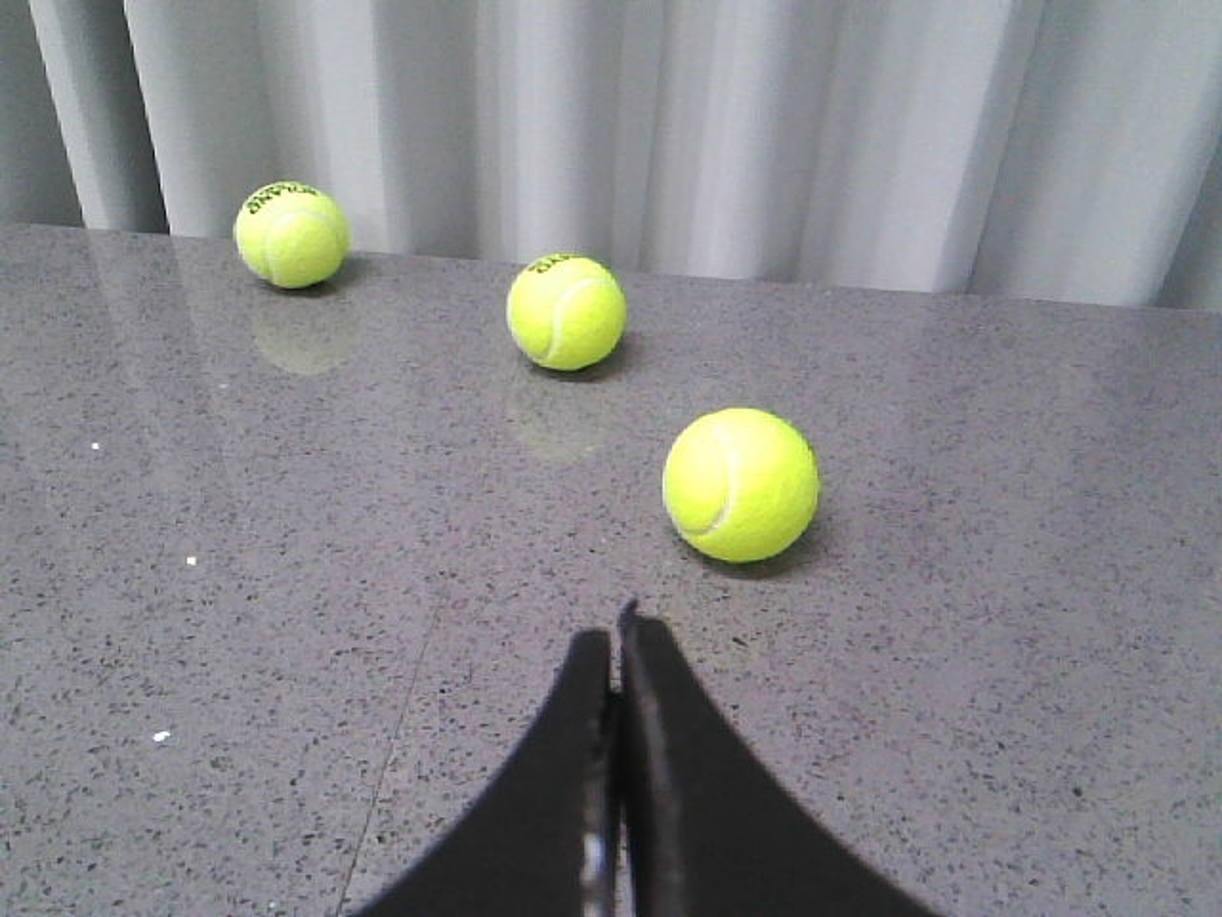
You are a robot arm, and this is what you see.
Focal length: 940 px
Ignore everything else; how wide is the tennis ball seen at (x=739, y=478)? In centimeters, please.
6.5

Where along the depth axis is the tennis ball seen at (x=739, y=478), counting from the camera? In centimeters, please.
37.8

